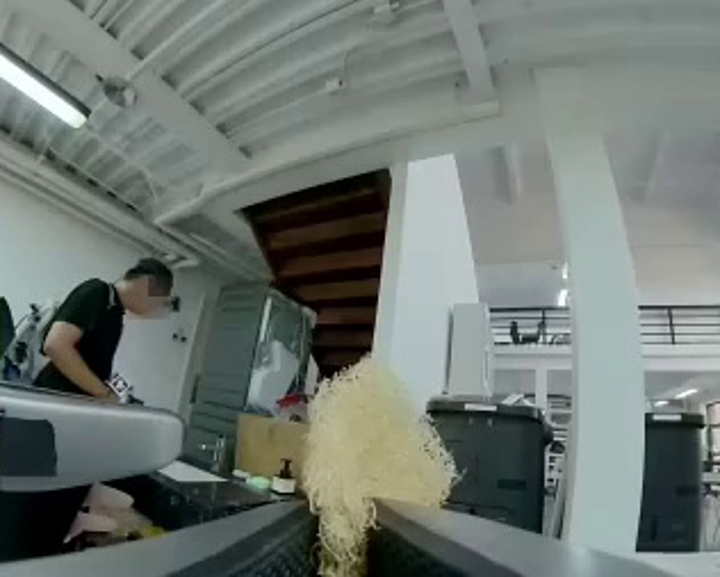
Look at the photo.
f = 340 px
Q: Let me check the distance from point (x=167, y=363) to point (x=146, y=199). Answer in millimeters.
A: Straight line: 1853 mm.
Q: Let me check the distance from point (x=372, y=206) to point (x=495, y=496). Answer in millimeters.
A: Straight line: 2074 mm.
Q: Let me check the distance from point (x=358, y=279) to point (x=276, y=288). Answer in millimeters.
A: Straight line: 922 mm.
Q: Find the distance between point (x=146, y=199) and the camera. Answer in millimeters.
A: Approximately 3167 mm.
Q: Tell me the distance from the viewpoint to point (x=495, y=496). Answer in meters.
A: Maybe 1.225 m.
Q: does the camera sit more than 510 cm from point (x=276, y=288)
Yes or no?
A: No
